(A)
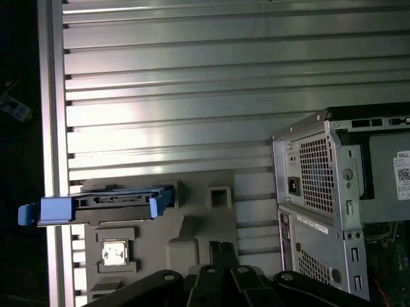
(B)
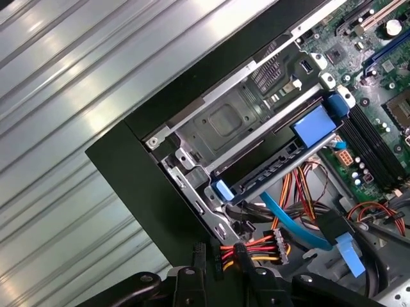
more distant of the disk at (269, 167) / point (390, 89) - Point (390, 89).
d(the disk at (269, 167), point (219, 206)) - 49 mm.
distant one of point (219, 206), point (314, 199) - Point (314, 199).
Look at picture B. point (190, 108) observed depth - 178 mm.
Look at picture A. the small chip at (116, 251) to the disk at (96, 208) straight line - 157 mm.
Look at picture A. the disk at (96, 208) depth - 218 mm.
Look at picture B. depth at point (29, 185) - 357 mm.
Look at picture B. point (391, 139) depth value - 330 mm.
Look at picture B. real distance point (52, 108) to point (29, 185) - 114 mm.
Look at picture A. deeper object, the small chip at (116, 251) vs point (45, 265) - Point (45, 265).
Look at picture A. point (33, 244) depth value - 1157 mm.
